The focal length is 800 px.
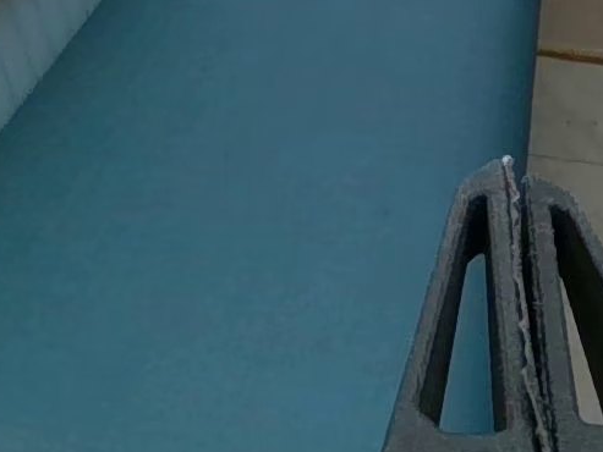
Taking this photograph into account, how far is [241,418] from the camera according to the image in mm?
579

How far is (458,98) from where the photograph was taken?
0.81 m

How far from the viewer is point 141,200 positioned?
0.73m

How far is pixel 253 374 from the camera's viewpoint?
1.978 feet

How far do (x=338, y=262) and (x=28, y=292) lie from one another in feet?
0.80

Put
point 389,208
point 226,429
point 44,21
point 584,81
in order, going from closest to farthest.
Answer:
1. point 226,429
2. point 389,208
3. point 44,21
4. point 584,81

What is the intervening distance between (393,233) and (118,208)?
9.49 inches

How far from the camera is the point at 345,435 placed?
56.3cm

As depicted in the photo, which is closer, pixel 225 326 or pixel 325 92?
pixel 225 326

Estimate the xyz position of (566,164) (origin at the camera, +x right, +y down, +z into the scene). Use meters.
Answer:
(0.486, -0.114, 1.394)

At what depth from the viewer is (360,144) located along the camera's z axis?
76.7 centimetres

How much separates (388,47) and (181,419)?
480 millimetres

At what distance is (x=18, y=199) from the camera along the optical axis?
74.4 centimetres

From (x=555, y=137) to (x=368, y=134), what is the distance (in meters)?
0.80

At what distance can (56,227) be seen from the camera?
0.72 m

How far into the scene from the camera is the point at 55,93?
33.19 inches

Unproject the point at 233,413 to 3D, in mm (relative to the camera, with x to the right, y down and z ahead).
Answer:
(-46, 133, 582)

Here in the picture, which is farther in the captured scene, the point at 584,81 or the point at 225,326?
the point at 584,81

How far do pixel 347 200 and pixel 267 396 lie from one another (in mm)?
205

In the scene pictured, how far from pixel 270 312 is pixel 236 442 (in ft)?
0.37

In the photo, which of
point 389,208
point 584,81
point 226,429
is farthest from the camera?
point 584,81

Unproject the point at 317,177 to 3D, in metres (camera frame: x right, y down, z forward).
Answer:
(0.018, -0.045, 0.738)
